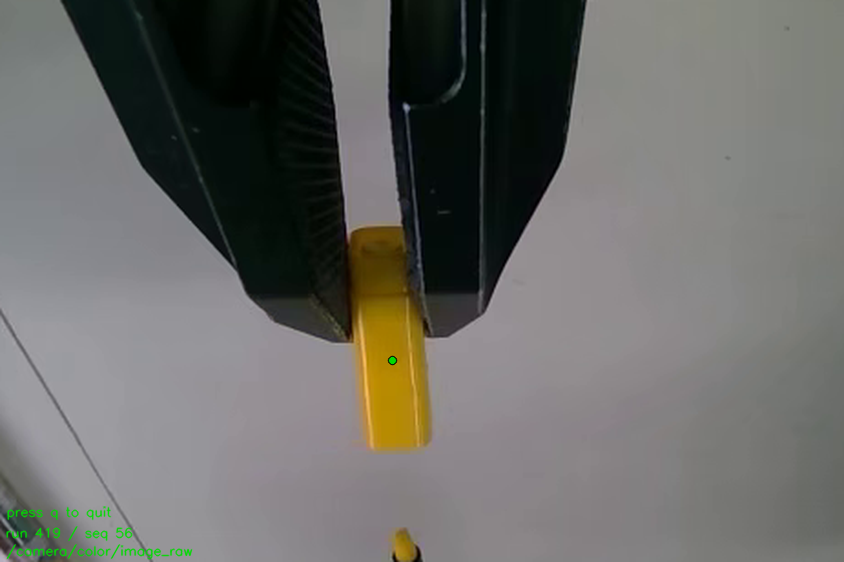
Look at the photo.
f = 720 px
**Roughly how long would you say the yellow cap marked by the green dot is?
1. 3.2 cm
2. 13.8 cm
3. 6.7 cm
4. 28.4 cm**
1

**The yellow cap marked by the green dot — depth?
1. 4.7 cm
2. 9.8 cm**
2

